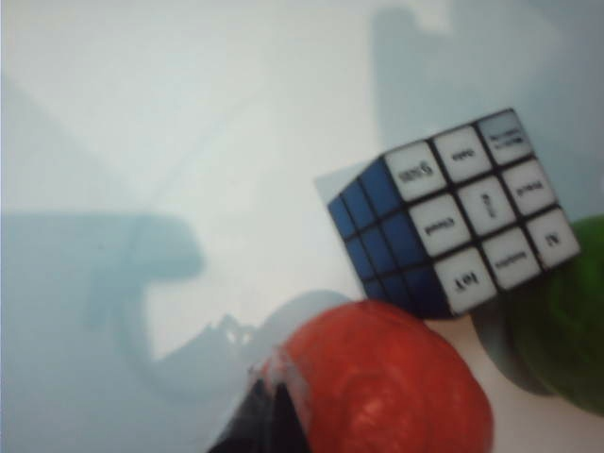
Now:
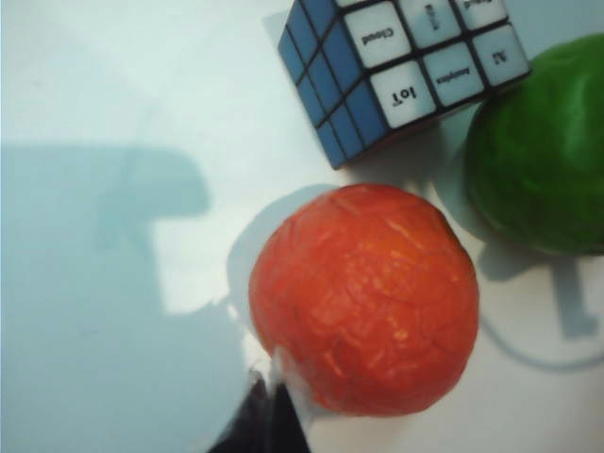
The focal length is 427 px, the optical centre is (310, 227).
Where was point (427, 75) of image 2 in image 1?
[487, 260]
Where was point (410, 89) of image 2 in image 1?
[471, 274]
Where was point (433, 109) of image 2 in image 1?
[494, 292]
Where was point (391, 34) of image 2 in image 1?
[452, 224]
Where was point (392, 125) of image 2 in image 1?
[455, 311]
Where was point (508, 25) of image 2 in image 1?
[558, 208]
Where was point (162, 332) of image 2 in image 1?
out of view
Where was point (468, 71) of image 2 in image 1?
[525, 254]
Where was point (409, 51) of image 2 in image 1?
[469, 239]
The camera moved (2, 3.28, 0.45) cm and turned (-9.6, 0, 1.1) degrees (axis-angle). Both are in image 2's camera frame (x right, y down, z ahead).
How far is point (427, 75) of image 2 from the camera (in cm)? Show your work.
Same point in image 1: (487, 260)
Lens distortion: small
Without the rotation = (487, 260) rotated by (9.6, 0, -1.1) degrees = (487, 185)
Disparity in y = 185 - 75 = 110 px
Pixels from centre = 185 - 227 = -42 px
Depth = (focal length · move down - pixels from centre · move ahead) / disparity = (427 · 3.28 - (-42) · 0.45) / 110 = (1400.56 - (-18.9)) / 110 = 1419.46 / 110 = 12.9 cm
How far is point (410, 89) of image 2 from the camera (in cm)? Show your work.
Same point in image 1: (471, 274)
Lens distortion: small
Without the rotation = (471, 274) rotated by (9.6, 0, -1.1) degrees = (471, 199)
Disparity in y = 199 - 89 = 110 px
Pixels from centre = 199 - 227 = -28 px
Depth = (focal length · move down - pixels from centre · move ahead) / disparity = (427 · 3.28 - (-28) · 0.45) / 110 = (1400.56 - (-12.6)) / 110 = 1413.16 / 110 = 12.8 cm
